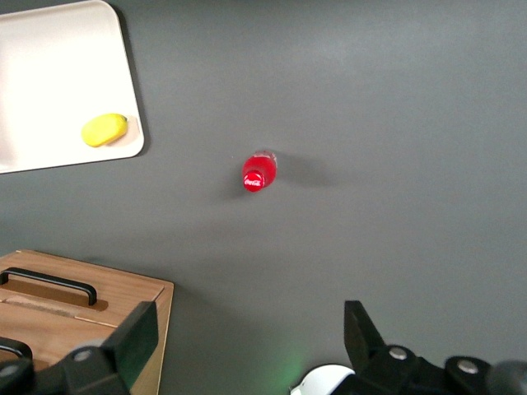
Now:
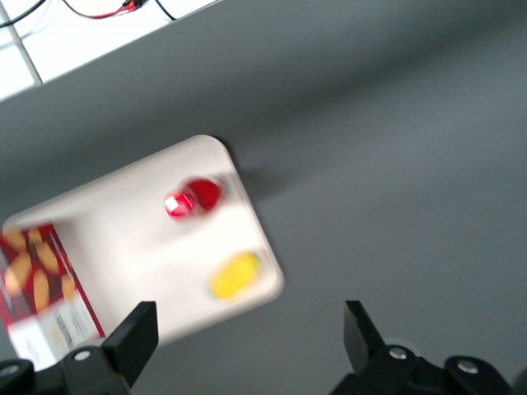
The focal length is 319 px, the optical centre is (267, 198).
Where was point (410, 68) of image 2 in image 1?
out of view
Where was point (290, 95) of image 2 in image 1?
out of view
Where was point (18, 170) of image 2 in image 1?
out of view
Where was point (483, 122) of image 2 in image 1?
[346, 61]
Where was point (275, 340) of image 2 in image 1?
[131, 197]
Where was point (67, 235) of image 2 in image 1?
out of view
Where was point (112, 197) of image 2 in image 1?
[15, 35]
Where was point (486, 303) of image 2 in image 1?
[307, 218]
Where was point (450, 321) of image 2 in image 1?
[274, 224]
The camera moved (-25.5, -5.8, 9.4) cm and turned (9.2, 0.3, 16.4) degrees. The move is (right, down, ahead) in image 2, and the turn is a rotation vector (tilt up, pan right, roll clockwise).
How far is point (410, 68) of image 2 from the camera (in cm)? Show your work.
Match in image 1: out of view, so can't triangulate
Depth by eye ≈ 47.0 cm
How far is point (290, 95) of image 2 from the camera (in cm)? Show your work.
Match in image 1: out of view, so can't triangulate
Depth by eye ≈ 47.2 cm
